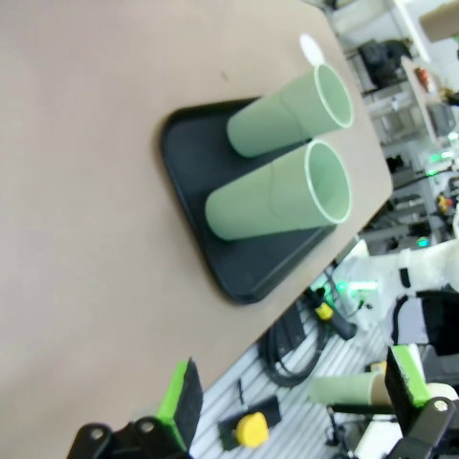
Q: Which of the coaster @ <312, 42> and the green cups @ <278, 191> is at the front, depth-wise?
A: The green cups
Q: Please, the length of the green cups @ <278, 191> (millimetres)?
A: 172 mm
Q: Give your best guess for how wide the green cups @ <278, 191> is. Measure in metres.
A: 0.073 m
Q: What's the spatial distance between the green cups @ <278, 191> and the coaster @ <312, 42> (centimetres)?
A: 61.4 cm
